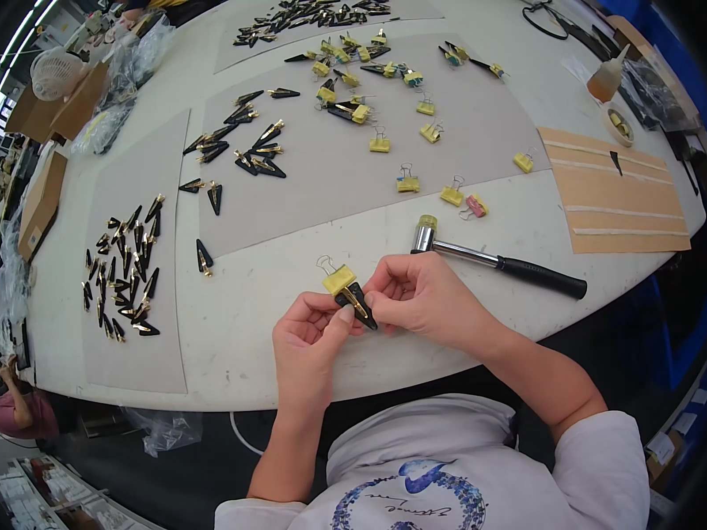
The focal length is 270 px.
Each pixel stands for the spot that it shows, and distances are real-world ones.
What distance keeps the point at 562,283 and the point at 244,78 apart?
2.096ft

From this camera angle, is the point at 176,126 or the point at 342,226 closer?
the point at 342,226

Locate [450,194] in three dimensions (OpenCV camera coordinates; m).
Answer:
(0.117, -0.084, 0.306)

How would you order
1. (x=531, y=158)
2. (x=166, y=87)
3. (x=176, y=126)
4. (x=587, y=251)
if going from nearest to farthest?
(x=587, y=251) → (x=531, y=158) → (x=176, y=126) → (x=166, y=87)

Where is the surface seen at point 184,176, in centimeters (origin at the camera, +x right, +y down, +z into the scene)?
(-28.8, -15.5, 38.7)

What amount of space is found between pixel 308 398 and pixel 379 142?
1.022 ft

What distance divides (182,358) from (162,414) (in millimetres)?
264

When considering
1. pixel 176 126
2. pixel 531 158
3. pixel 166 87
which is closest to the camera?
pixel 531 158

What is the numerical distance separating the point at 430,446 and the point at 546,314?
0.226 meters

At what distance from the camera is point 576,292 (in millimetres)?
260

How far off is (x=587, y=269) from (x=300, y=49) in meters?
0.638

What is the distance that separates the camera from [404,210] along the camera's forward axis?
1.046ft

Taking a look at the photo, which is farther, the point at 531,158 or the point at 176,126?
the point at 176,126

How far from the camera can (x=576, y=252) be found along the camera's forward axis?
0.277 metres

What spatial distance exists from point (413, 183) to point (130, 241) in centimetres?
49.3

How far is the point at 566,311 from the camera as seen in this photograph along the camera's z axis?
264mm

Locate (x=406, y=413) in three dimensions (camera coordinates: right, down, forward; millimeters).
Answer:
(82, 221, 359)

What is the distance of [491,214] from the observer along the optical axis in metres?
0.304

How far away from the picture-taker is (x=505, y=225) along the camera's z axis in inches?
11.82

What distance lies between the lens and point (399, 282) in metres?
0.269

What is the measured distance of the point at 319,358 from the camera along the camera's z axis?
0.725 ft

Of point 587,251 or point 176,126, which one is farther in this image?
point 176,126

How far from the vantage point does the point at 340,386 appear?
0.955 ft
